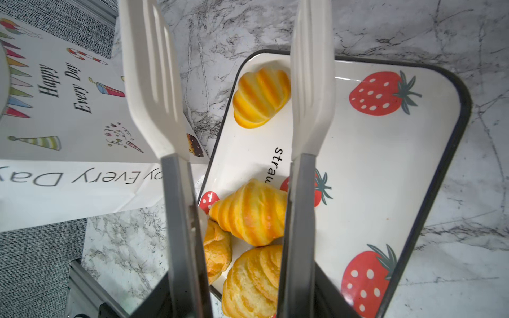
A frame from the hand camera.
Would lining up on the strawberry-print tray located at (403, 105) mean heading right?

yes

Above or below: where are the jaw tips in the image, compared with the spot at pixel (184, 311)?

above

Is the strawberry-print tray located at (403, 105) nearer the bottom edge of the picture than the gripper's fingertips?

no

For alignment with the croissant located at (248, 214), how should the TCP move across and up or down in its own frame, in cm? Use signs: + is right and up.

(-1, -7)

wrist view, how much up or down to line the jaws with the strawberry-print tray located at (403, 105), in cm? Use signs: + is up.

+5

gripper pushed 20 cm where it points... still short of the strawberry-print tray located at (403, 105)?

no

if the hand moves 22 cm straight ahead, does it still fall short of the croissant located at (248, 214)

no

